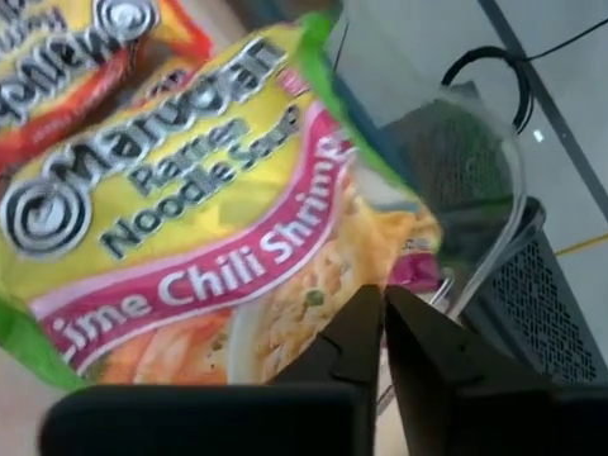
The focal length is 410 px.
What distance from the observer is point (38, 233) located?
0.112 m

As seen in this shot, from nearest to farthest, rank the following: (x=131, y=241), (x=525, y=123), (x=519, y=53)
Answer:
(x=131, y=241)
(x=525, y=123)
(x=519, y=53)

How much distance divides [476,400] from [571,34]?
186.7 cm

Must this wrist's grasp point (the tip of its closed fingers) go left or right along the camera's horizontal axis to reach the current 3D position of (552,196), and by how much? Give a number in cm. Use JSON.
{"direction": "right", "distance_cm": 86.7}

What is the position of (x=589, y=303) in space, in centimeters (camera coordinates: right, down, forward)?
(105.1, 27.8, 139.6)

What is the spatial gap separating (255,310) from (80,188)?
0.186 feet

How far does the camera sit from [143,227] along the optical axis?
113 millimetres

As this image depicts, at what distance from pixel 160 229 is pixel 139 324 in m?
0.026

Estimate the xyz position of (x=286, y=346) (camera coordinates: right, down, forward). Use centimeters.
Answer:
(-0.4, 3.3, 11.3)

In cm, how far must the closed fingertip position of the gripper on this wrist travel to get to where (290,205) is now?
3.8

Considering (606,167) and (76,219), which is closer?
(76,219)

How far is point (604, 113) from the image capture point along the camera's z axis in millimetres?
1477

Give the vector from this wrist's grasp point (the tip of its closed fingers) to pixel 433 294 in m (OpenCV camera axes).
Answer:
(0.022, 0.002, 0.023)

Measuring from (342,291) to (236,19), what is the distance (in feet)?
0.541

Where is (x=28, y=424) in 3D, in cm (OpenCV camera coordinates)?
(-11.6, 8.4, 18.2)

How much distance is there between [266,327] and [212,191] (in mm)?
41

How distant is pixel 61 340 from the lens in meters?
0.111

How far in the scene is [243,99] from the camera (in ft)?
0.412

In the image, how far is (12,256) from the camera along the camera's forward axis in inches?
4.43

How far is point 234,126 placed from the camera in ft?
0.403

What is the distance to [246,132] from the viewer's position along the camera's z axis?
123 mm

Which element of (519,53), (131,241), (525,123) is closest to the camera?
(131,241)

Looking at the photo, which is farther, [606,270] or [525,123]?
[606,270]

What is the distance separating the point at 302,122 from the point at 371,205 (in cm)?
3.4

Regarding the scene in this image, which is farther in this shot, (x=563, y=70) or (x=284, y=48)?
(x=563, y=70)

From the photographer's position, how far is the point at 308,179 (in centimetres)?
12.3

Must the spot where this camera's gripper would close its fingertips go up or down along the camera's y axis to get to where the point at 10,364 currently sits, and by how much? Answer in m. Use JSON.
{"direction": "down", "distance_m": 0.037}
